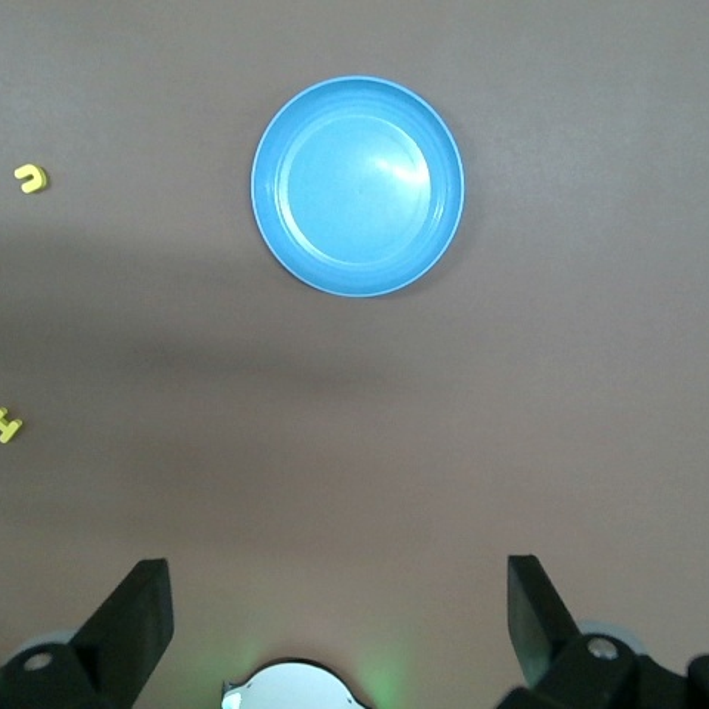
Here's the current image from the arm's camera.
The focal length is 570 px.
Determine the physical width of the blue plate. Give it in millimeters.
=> 196 millimetres
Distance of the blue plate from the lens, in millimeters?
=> 541 millimetres
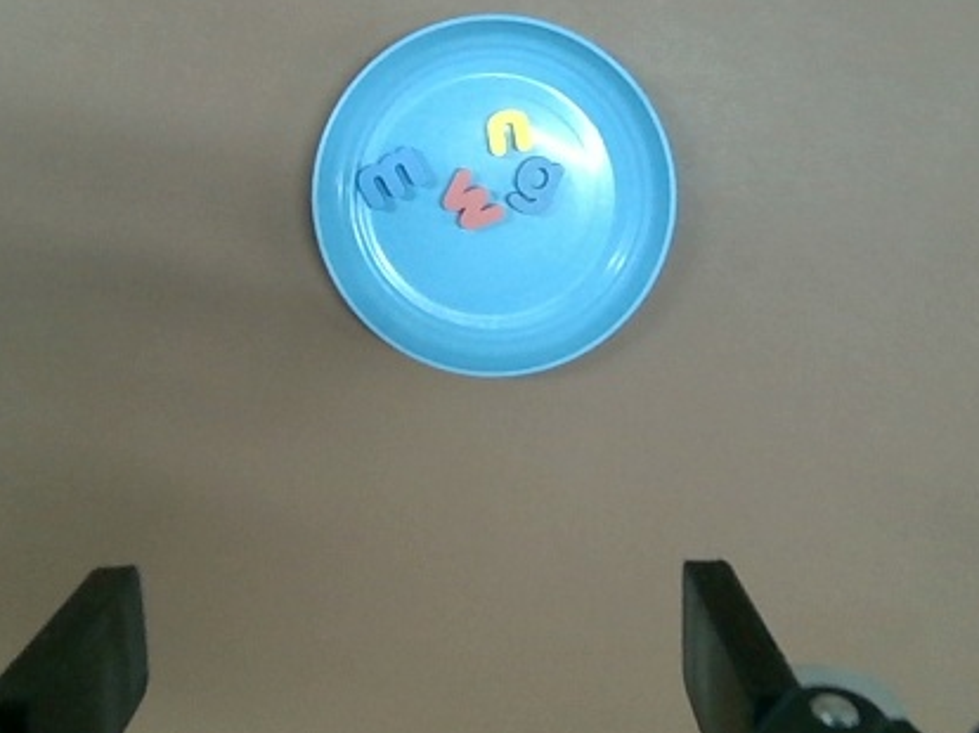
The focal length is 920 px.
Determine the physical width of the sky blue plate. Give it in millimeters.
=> 197 millimetres
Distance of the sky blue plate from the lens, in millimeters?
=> 517 millimetres
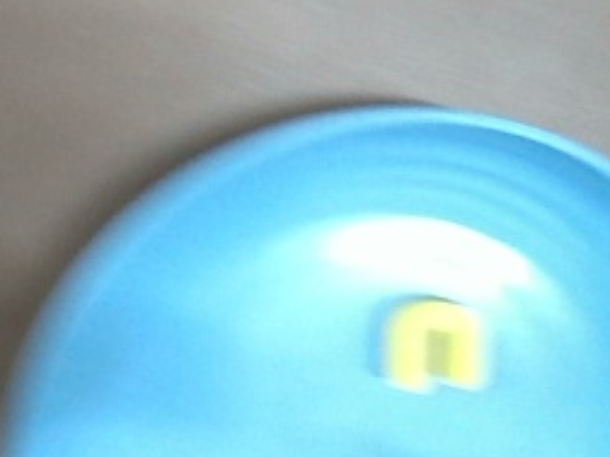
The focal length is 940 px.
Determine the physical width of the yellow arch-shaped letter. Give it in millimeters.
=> 26 millimetres
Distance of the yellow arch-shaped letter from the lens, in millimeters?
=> 249 millimetres
